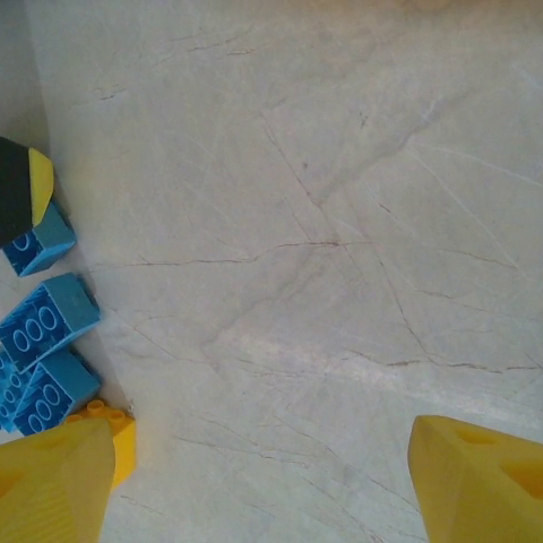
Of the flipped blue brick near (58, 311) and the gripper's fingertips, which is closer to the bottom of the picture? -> The gripper's fingertips are closer to the bottom edge than the flipped blue brick near (58, 311).
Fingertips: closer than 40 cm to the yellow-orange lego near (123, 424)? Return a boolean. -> True
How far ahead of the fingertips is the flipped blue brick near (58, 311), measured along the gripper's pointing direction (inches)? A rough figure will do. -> For the fingertips to be even with the flipped blue brick near (58, 311), the arm must advance 5 in.
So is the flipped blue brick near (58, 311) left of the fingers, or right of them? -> Relative to my fingers, the flipped blue brick near (58, 311) is on my left.
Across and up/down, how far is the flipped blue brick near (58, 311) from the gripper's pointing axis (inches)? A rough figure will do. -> Aligning the claw with the flipped blue brick near (58, 311) in the end effector's frame takes 4 in left and 2 in down.
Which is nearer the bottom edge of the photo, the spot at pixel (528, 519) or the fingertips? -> The spot at pixel (528, 519) is nearer the bottom of the photo than the fingertips.
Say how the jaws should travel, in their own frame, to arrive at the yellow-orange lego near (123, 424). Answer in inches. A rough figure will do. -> The TCP reaches the yellow-orange lego near (123, 424) after a tool-frame translation of 3 in left, 5 in down and 5 in forward.
